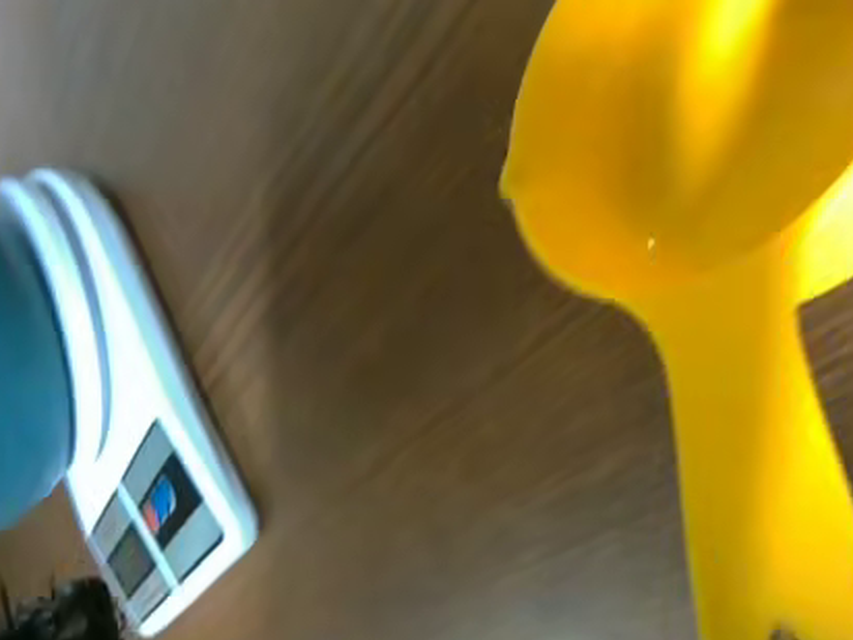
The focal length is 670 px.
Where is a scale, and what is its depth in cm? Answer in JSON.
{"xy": [166, 516], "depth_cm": 29.0}
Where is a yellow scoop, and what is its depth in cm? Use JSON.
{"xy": [746, 135], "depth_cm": 11.3}
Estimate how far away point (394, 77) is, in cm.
17.9
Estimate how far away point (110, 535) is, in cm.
34.2
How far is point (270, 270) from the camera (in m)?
0.24
